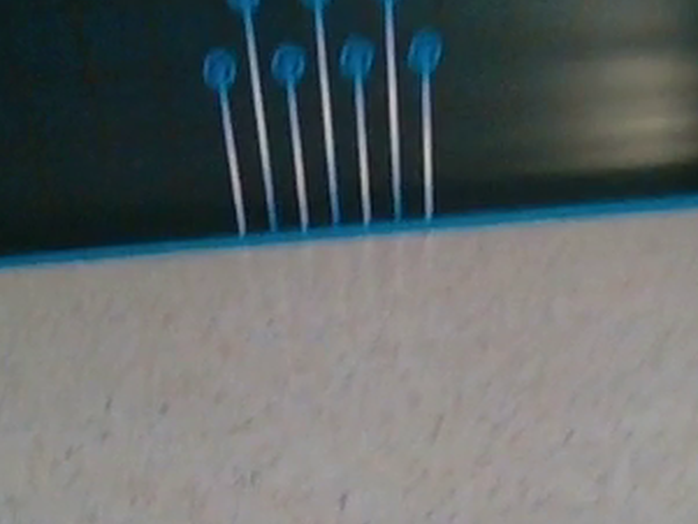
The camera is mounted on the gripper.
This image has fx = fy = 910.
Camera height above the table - 23.1 centimetres
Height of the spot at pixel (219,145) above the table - 4.4 centimetres
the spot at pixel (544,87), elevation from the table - 6.1 centimetres
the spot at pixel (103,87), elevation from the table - 8.1 centimetres
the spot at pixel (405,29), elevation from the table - 9.8 centimetres
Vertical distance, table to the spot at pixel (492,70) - 7.3 centimetres
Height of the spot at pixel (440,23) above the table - 10.0 centimetres
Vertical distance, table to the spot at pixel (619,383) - 0.0 centimetres
